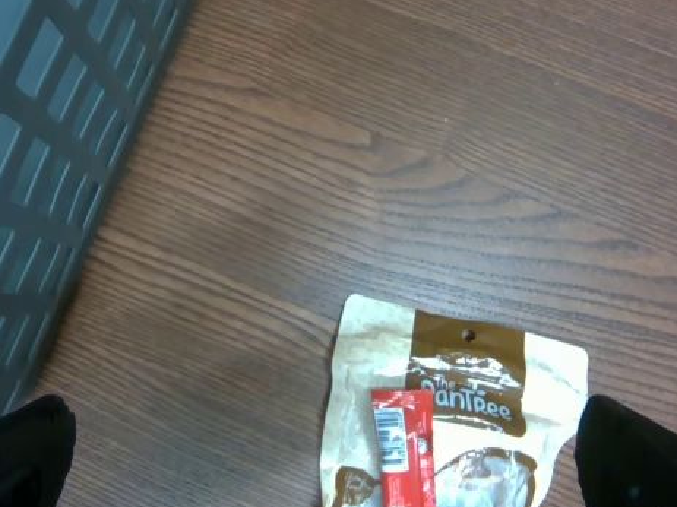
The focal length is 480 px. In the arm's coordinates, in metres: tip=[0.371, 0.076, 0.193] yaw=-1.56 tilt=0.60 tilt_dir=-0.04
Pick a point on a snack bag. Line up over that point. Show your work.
Snack bag: at (502, 376)
Going straight down, the gripper lands at: (303, 357)
Gap right in the image ≈ 0.117 m
Gap up in the image ≈ -0.009 m
Image right, in the arm's axes = (cos(yaw), sin(yaw)) = (cos(-1.56), sin(-1.56)) = (0.011, -1.000)
Image up, in the arm's axes = (-sin(yaw), cos(yaw)) = (1.000, 0.011)
Move = gap right × image right + gap up × image up = 0.117 × (0.011, -1.000) + (-0.009) × (1.000, 0.011) = (-0.008, -0.117) m
Target = tip + move = (0.371, 0.076) + (-0.008, -0.117) = (0.363, -0.041) m
Length of the move = √((-0.008)² + (-0.117)²) = 0.117 m
Lined up already (within 0.02 m)? 0.117 ≥ 0.02, so no
